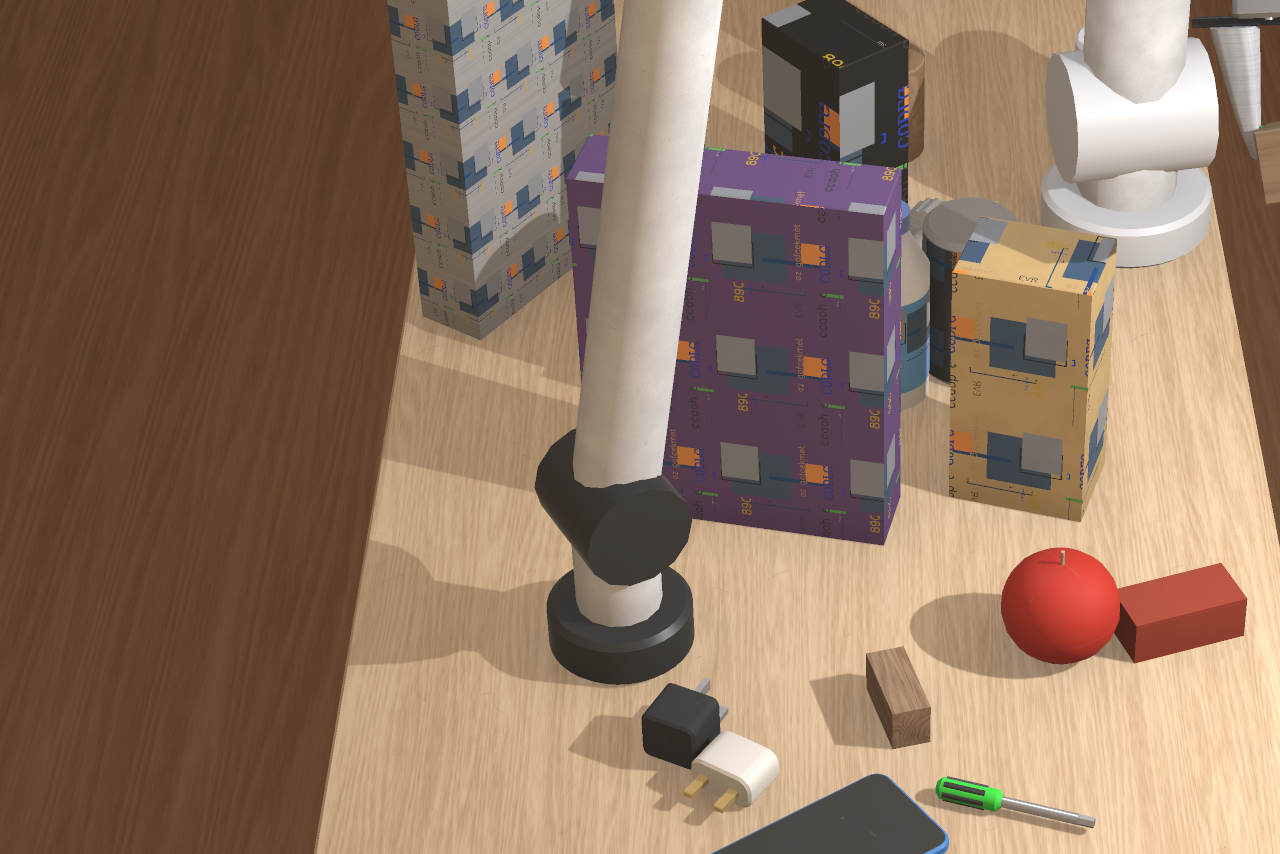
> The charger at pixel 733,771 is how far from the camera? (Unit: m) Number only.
1.87
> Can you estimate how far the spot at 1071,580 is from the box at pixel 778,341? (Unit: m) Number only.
0.24
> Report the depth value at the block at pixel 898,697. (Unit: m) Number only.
1.91
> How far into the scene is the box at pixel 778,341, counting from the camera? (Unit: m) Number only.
1.99
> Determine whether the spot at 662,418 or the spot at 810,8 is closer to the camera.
spot at 662,418
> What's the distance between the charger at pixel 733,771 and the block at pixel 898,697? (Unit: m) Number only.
0.12
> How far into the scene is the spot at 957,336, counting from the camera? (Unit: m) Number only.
2.02
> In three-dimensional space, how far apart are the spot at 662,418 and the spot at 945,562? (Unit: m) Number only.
0.27
